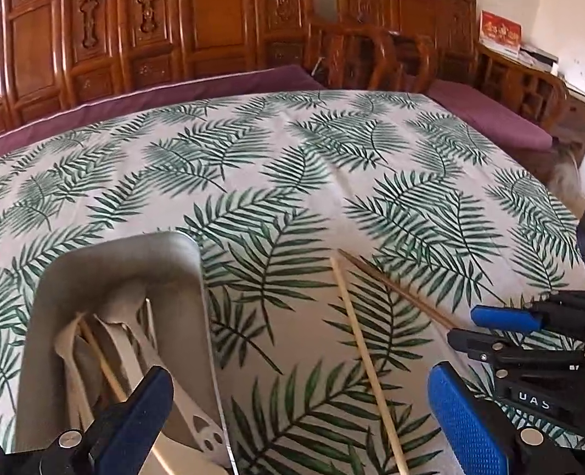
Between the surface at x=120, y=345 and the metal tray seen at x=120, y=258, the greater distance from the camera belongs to the metal tray seen at x=120, y=258.
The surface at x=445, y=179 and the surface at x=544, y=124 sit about 42.0 inches from each other.
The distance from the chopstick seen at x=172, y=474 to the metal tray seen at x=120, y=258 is 6.1 inches.
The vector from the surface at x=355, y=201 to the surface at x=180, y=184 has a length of 7.7 inches.
